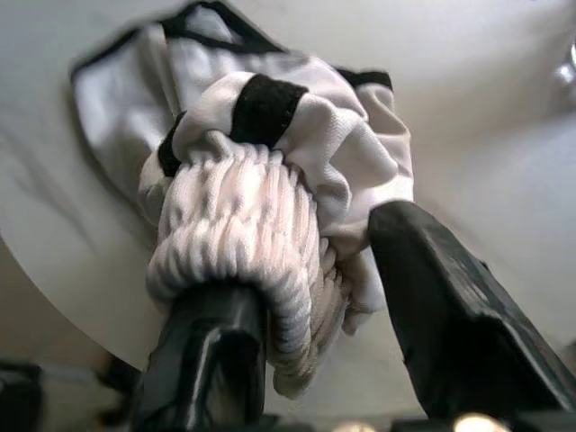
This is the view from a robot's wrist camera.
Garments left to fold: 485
Give the depth of the spot at pixel (x=442, y=61) relative to the camera. No need to be exact.
12 inches.
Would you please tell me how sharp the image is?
The image is somewhat soft, with blurring toward the edges.
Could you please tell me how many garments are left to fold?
485 garments
Given the spot at pixel (x=235, y=40) and the white garment at (x=261, y=189), return the one closer to the camera.
The white garment at (x=261, y=189).
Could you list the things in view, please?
Whitish cloth with black trim, two black gripper fingers, pale surface
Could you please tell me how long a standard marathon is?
About 42.2 kilometres
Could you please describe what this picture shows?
A gripper with two black fingers is at a crumpled whitish cloth item with black trim and a gathered, elastic-looking section, lying on a pale, smooth surface.
